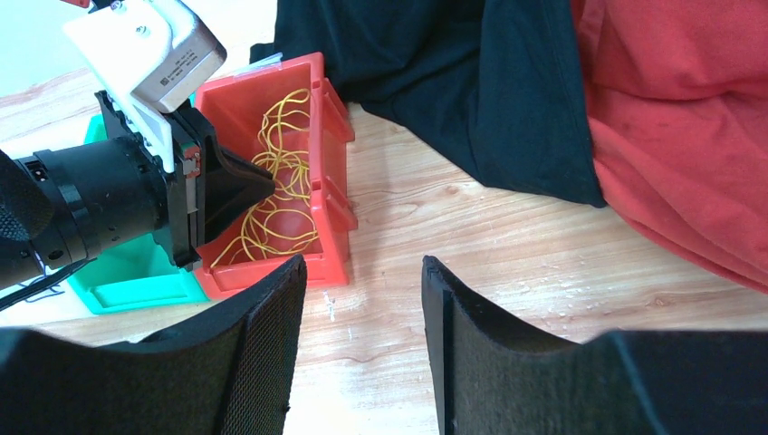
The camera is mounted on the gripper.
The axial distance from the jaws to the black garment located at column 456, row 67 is 24.3 cm.
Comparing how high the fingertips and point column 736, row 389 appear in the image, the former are higher.
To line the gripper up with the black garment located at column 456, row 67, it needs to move 7.3 cm to the right.
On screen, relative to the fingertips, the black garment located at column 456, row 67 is higher.
